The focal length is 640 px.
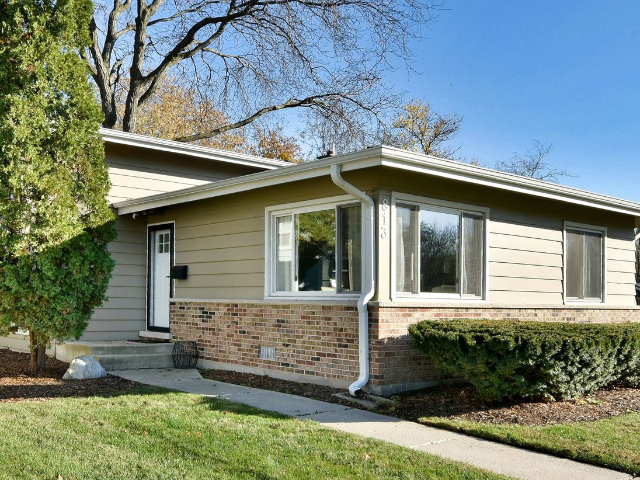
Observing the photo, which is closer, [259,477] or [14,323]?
[259,477]

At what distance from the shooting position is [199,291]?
1008 centimetres

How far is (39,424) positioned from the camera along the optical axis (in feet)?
18.6

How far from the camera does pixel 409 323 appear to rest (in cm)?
781

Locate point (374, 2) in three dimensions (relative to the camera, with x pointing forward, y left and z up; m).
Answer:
(16.60, -1.40, 6.13)

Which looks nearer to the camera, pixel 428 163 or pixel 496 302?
pixel 428 163

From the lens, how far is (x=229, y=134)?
26.0 m

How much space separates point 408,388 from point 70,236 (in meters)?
4.64

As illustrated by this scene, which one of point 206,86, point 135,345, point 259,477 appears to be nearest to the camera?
point 259,477

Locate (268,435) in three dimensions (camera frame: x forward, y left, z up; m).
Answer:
(5.47, 0.44, -1.66)

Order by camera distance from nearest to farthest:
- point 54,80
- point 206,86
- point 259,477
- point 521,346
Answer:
point 259,477 < point 521,346 < point 54,80 < point 206,86

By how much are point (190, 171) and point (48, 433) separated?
23.5 ft

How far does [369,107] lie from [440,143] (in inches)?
381

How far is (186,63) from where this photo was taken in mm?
19237

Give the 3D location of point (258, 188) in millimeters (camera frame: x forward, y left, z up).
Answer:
(8770, 838, 708)

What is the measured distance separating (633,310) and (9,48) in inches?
441

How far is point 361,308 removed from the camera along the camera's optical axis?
749 centimetres

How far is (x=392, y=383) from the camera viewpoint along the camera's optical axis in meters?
7.54

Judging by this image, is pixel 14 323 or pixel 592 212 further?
pixel 592 212

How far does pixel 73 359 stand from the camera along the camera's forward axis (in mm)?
9066

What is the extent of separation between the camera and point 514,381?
6.65 metres

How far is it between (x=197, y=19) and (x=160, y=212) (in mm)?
10105

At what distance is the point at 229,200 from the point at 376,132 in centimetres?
1000
